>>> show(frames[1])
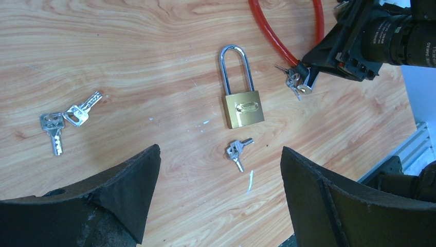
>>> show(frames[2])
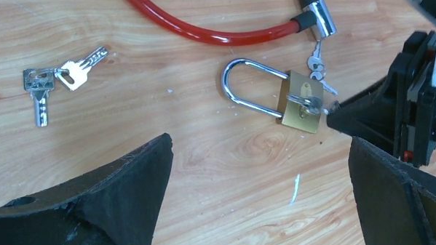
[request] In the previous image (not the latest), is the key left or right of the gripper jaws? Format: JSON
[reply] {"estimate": "left"}
